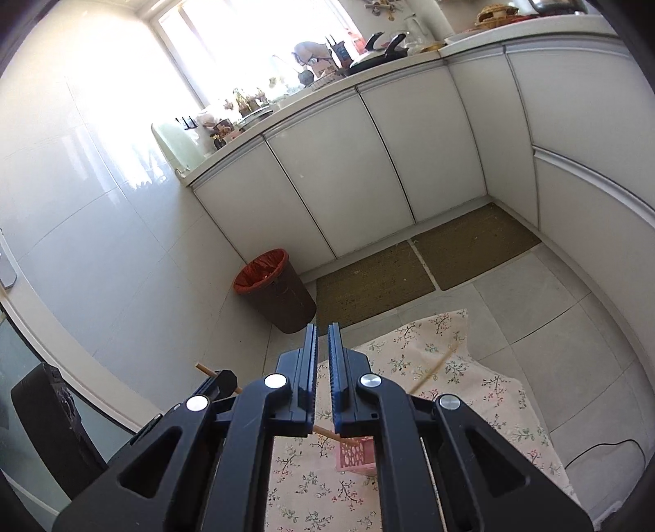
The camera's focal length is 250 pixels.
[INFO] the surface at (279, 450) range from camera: 40 cm
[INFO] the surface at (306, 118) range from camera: 82 cm
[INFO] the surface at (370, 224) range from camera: 109 cm
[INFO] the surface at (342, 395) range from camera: 7 cm
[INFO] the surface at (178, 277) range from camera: 75 cm
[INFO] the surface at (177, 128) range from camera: 97 cm
